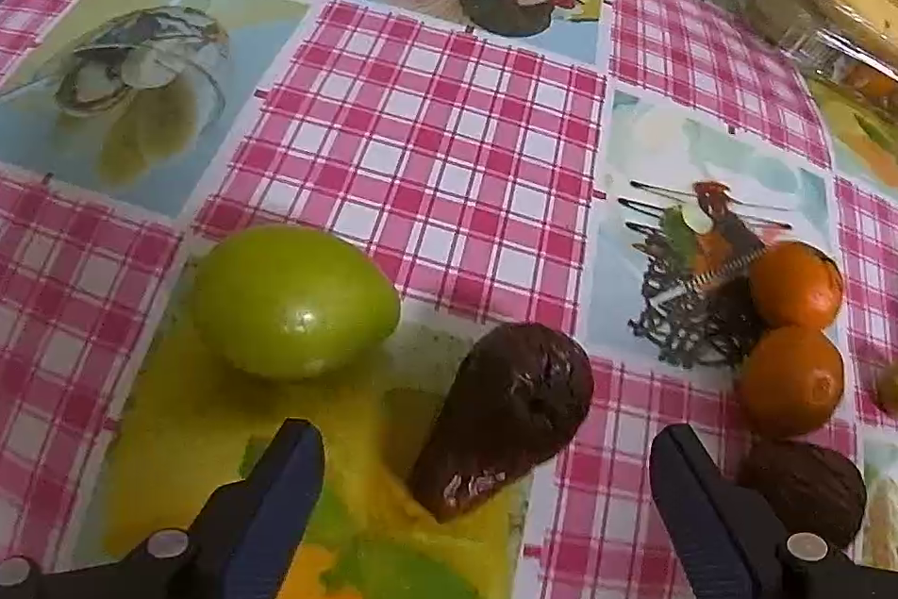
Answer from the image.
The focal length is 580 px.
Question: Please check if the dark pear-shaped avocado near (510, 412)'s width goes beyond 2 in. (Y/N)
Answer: N

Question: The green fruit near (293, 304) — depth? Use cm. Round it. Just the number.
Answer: 13

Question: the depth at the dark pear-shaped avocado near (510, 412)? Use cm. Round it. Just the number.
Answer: 13

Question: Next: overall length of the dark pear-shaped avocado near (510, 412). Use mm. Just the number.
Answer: 50

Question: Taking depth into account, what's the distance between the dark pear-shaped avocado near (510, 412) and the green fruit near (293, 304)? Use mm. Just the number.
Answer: 56

